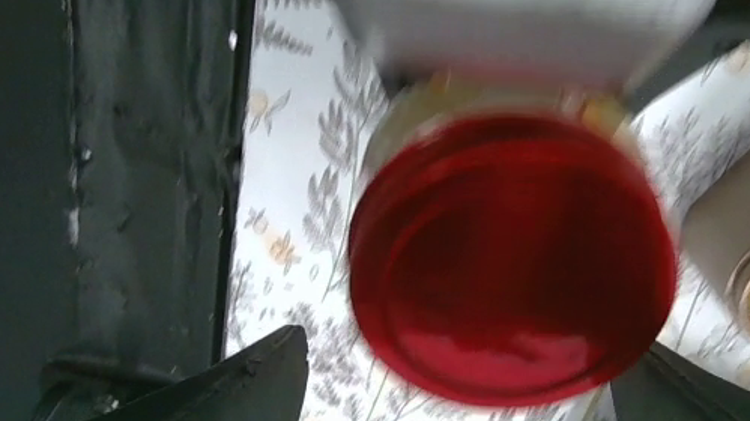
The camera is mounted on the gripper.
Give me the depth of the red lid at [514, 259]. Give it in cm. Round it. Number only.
11

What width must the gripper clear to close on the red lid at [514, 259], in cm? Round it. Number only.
6

